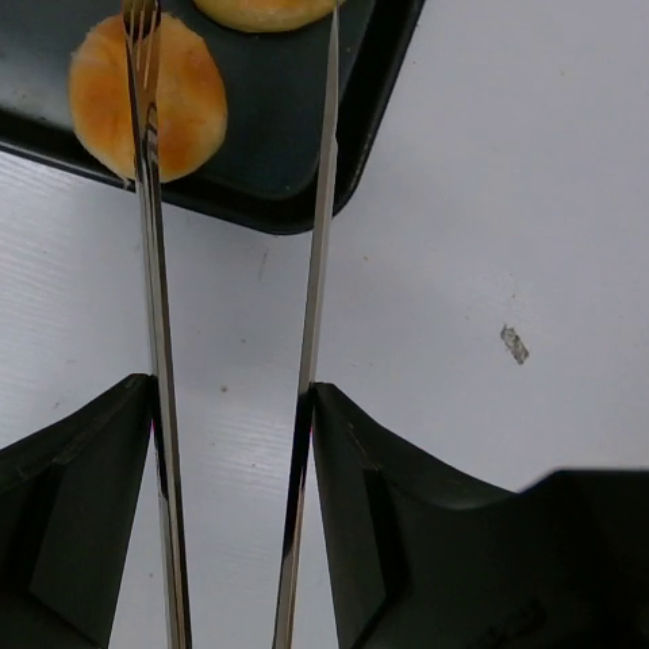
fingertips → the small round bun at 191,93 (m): 0.13
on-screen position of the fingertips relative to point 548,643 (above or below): above
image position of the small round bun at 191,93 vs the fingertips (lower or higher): higher
